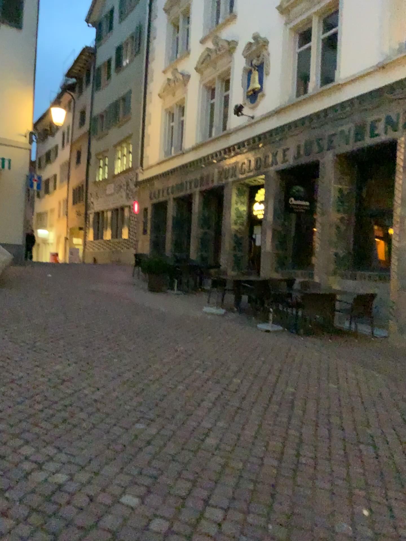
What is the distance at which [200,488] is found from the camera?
2490 millimetres

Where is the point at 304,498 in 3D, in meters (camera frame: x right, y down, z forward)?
(0.58, 1.32, 2.51)

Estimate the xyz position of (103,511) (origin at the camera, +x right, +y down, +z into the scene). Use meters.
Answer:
(-0.48, 1.20, 2.17)

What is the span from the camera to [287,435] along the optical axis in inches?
132

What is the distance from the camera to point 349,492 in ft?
8.61

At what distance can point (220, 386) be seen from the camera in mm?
4324

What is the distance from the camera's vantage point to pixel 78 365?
4285 mm

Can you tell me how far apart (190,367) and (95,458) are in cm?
221

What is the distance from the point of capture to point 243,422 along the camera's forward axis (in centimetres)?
350

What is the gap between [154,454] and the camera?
9.17ft

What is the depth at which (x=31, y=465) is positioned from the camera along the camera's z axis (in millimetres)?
2488

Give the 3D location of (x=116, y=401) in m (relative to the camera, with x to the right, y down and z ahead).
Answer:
(-0.68, 1.09, 3.56)

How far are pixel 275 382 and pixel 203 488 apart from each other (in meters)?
2.32

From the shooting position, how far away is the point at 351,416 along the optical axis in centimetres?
391
